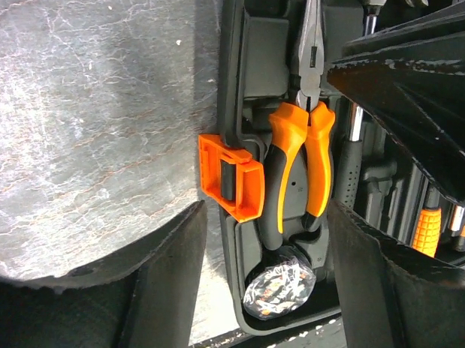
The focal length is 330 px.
[request] How much does the wrist need to advance for the fingertips to be even with the orange latch seen at x=216, y=154? Measure in mm.
[reply] Approximately 41 millimeters.
[request] Work out how far left or right the pliers is from the claw. Measure in mm.
[reply] Roughly 19 millimeters right.
[request] In image terms, is the orange latch seen at x=216, y=154 left of the end effector? (Y/N)
[reply] Y.
[request] How deep is the pliers relative to the fingertips, in the gripper's pointing direction? Measure in mm.
[reply] Looks like 52 millimeters.
